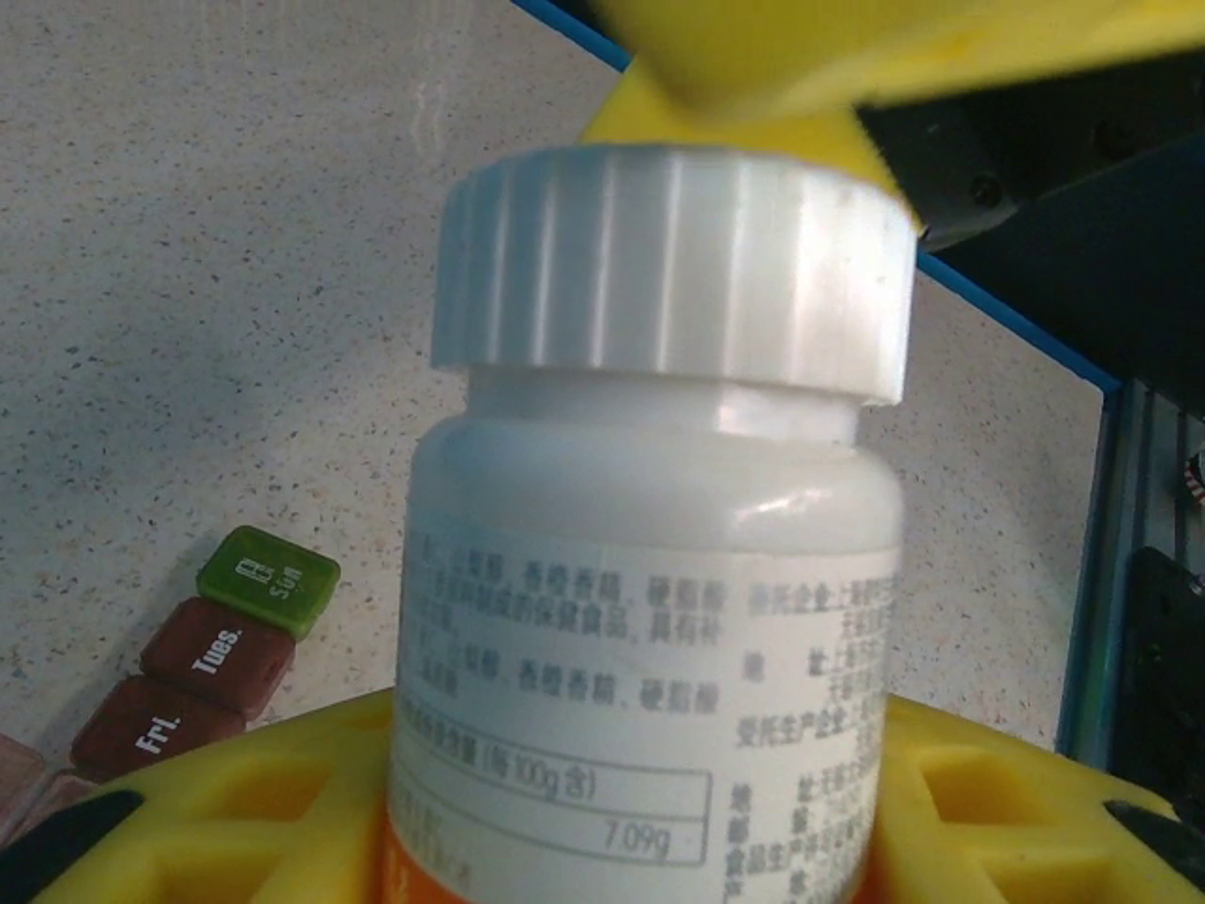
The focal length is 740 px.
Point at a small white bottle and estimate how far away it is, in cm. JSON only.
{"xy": [654, 526], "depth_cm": 4.7}
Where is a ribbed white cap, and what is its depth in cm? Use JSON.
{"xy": [684, 262], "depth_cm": 4.7}
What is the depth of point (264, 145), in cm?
42.3
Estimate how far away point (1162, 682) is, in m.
0.376
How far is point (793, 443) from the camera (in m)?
0.051
